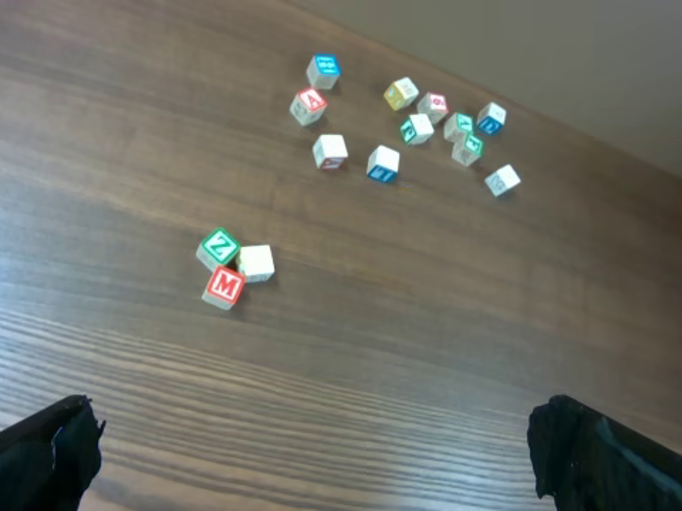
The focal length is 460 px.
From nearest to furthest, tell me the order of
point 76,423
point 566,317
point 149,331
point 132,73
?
point 76,423
point 149,331
point 132,73
point 566,317

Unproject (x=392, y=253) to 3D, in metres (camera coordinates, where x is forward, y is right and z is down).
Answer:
(0.564, 0.062, -0.003)

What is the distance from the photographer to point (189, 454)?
399 millimetres

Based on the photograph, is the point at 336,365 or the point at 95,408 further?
the point at 336,365

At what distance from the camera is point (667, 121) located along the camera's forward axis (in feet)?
2.57

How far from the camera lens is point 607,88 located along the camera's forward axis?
2.404ft

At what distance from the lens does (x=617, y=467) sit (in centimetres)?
7.4

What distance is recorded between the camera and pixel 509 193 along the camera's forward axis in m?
0.69

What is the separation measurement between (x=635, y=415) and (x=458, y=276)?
0.32 meters

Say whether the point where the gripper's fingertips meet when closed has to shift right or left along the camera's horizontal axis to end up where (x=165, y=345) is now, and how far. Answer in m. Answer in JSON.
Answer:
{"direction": "left", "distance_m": 0.158}

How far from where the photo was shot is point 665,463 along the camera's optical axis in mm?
66

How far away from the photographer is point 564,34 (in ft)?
2.15

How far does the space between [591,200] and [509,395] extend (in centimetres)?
38.5

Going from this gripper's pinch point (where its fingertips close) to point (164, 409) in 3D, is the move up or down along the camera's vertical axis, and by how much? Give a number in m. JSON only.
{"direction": "down", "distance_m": 0.103}

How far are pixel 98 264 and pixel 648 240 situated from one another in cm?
82.9

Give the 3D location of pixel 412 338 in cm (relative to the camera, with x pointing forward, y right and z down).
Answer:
(53.3, 8.2, 9.5)

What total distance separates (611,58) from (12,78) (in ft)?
2.53

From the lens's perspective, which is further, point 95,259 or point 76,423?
point 95,259

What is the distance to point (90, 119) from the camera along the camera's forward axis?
1.533 ft

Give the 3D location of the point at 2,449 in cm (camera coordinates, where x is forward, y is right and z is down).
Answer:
(6.7, -5.1, 2.9)

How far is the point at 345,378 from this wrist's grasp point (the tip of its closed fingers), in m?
0.40

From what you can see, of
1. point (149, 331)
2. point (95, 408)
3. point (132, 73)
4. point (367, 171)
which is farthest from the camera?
point (367, 171)

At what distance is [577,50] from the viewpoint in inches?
26.63

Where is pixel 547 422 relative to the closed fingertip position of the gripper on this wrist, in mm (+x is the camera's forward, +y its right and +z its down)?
(0, 47, 0)

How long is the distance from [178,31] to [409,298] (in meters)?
0.43

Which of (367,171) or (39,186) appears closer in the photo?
(39,186)

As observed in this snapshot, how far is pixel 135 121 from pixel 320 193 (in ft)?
0.72
